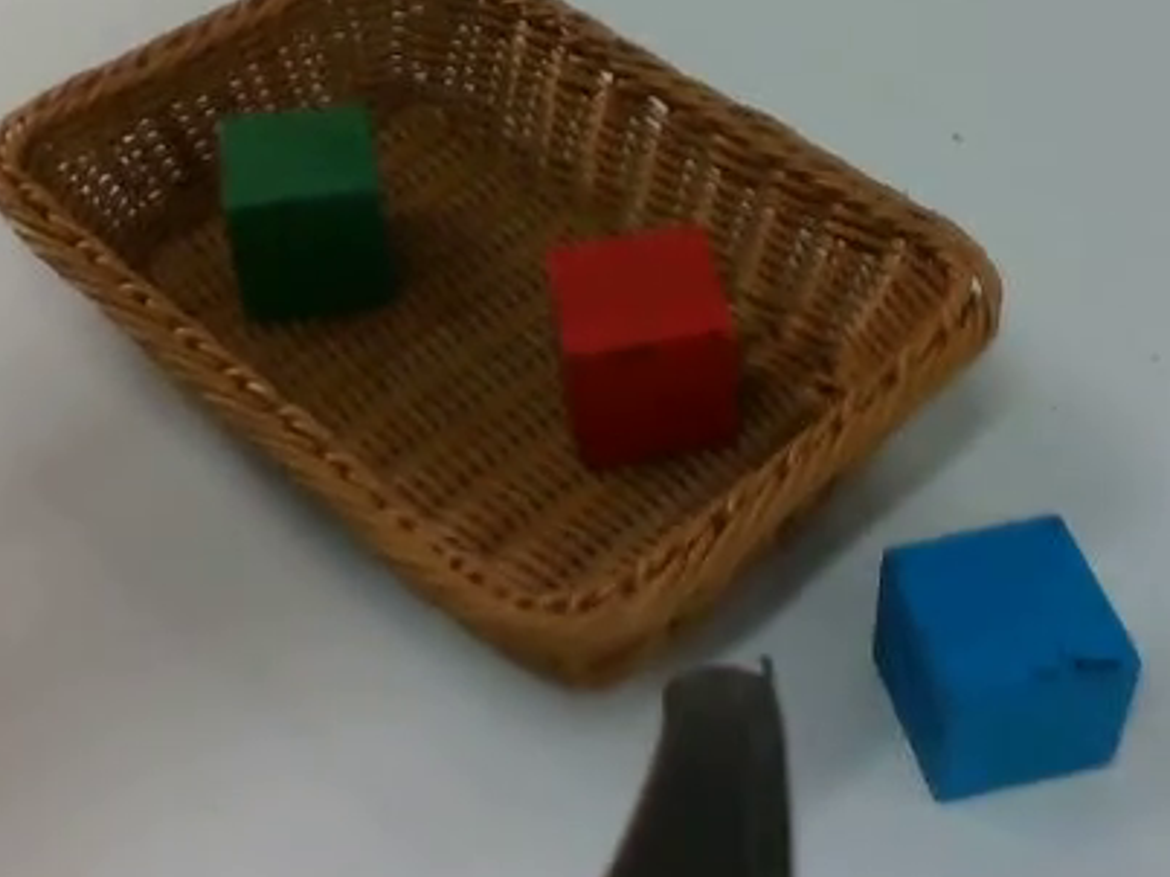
Should the robot plan a narrower path for the wicker basket @ x=535, y=129 than for the blue cube @ x=1005, y=657? -> no
Does nudging the red cube @ x=637, y=300 toward the right edge of the picture mean closing in on the green cube @ x=303, y=187 sideways? -> no
If a robot misplaced the red cube @ x=637, y=300 onto the green cube @ x=303, y=187's location, which direction in the image fixes it, right or left? -> right
